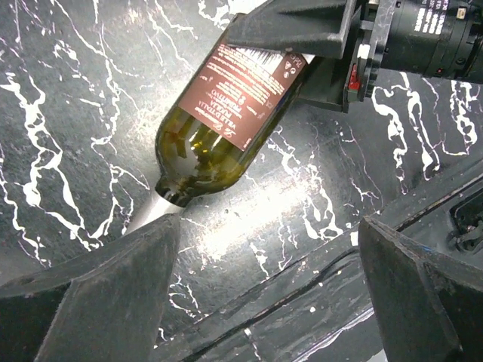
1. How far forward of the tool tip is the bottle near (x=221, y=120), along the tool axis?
About 8.9 cm.
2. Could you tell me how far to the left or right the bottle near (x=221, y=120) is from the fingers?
3.1 cm left, approximately.
